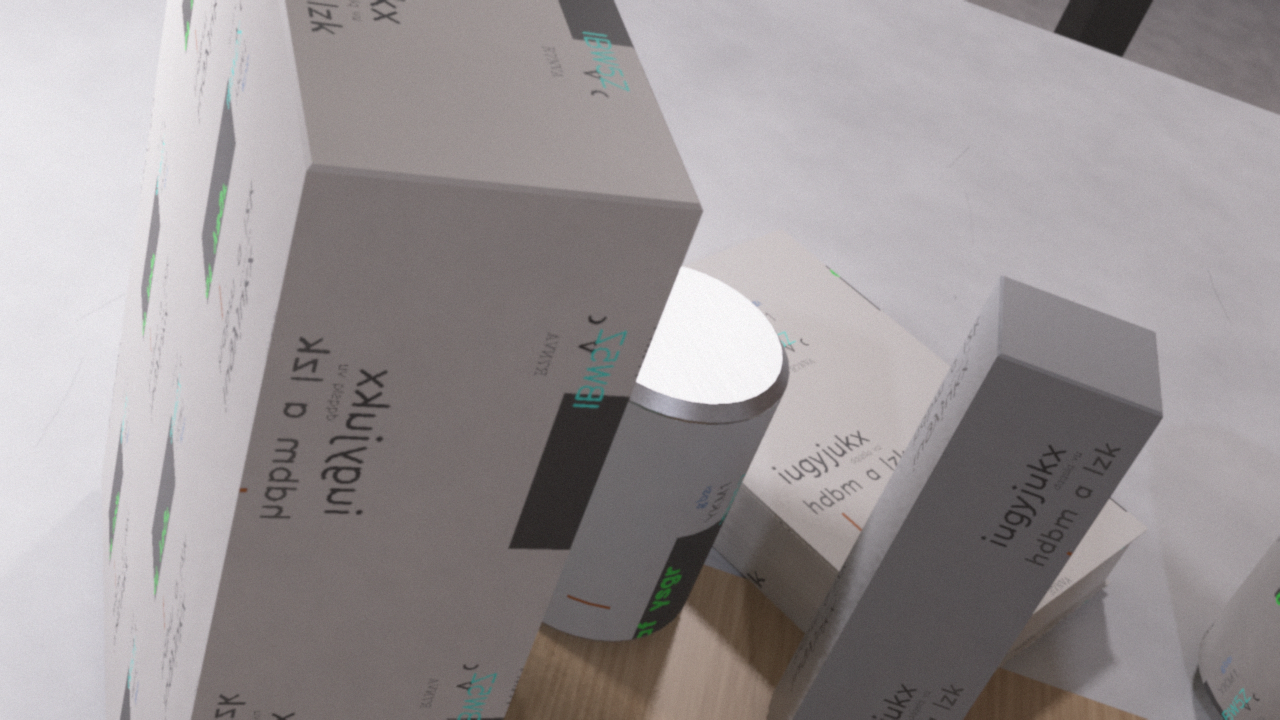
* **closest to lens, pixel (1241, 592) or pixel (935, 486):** pixel (935, 486)
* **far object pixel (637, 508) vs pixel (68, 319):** pixel (68, 319)
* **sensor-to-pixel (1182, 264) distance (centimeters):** 88.8
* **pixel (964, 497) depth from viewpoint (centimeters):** 46.0
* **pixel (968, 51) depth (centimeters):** 100.5
